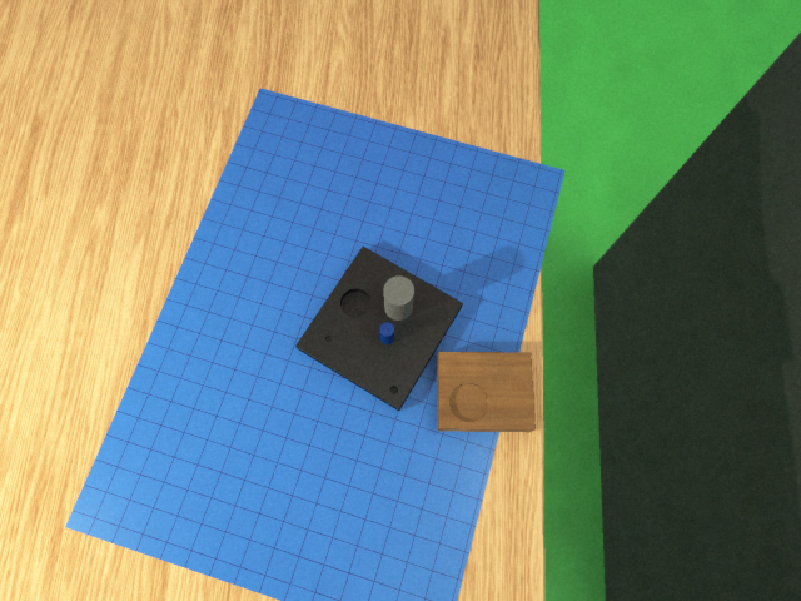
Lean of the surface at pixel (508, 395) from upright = 90 degrees
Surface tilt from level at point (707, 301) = 90 degrees
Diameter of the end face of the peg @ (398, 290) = 2.7 centimeters
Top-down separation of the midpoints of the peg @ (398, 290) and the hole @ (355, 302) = 4.1 centimeters
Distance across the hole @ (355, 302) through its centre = 2.8 centimeters
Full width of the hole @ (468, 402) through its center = 3.4 centimeters
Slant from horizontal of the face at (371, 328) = 0 degrees
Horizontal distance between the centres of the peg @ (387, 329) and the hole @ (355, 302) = 4.6 centimeters
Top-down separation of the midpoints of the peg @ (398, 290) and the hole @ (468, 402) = 11.0 centimeters
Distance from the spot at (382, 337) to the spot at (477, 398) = 10.1 centimeters
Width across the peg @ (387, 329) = 1.3 centimeters
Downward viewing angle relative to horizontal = 73 degrees
